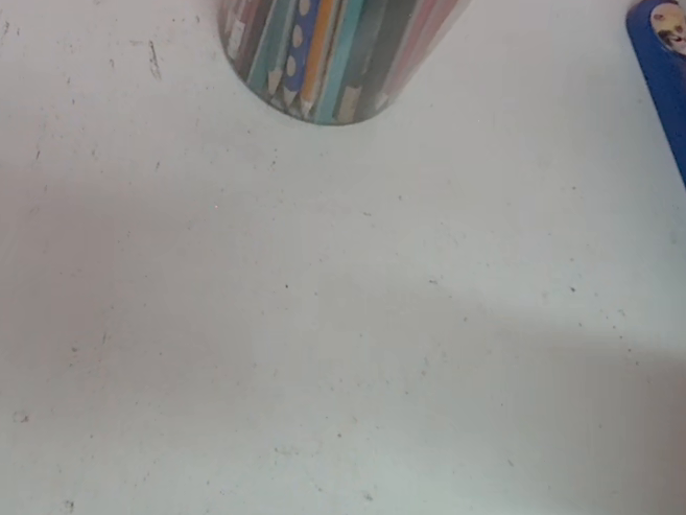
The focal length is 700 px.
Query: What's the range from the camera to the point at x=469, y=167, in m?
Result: 0.301
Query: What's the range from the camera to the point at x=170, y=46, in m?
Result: 0.267
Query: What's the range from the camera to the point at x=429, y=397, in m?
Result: 0.261
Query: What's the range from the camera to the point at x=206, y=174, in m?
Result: 0.255
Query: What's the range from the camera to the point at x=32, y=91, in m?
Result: 0.239
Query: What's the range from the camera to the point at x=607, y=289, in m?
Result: 0.305
